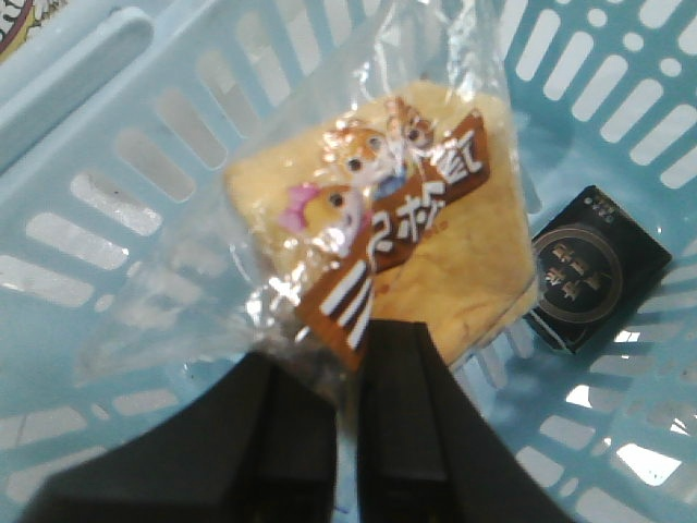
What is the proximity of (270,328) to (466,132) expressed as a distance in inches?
2.56

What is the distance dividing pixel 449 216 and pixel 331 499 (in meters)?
0.07

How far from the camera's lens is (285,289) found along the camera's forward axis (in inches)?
3.76

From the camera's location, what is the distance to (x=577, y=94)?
28.4 cm

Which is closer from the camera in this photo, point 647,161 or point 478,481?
point 478,481

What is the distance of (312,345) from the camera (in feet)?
0.31

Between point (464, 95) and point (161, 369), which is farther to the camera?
point (161, 369)

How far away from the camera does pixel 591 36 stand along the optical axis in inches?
9.84

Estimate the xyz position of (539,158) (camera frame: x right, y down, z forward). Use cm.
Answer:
(11.2, -4.6, 31.6)

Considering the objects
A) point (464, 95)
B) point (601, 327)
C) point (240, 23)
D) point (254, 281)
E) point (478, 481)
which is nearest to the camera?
point (478, 481)

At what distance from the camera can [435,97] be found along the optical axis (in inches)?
4.94

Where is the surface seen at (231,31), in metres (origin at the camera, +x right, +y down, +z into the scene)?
(-0.040, -0.070, 0.184)

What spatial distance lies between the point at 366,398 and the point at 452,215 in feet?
0.19

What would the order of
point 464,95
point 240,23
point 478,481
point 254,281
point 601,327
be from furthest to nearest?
point 601,327 > point 240,23 > point 464,95 > point 254,281 > point 478,481

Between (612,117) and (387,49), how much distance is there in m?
0.19

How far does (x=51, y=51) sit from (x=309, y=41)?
101 mm

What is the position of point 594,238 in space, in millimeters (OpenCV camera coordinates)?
(125, 0, 274)

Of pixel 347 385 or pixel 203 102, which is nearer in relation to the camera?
pixel 347 385

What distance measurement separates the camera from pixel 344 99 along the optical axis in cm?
12.8

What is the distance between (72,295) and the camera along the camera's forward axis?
211 millimetres

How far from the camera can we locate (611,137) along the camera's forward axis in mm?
289

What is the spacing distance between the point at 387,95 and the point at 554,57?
18.6 centimetres

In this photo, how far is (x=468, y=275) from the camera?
0.456 ft
